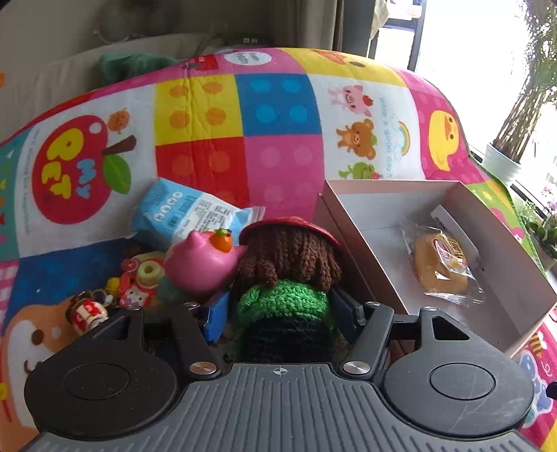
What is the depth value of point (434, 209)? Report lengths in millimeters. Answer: About 280 mm.
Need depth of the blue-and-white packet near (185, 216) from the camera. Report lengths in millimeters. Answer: Approximately 202 mm.
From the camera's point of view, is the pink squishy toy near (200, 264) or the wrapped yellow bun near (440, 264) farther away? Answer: The wrapped yellow bun is the farther one.
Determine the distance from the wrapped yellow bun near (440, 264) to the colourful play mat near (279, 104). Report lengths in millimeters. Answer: Close to 252 mm.
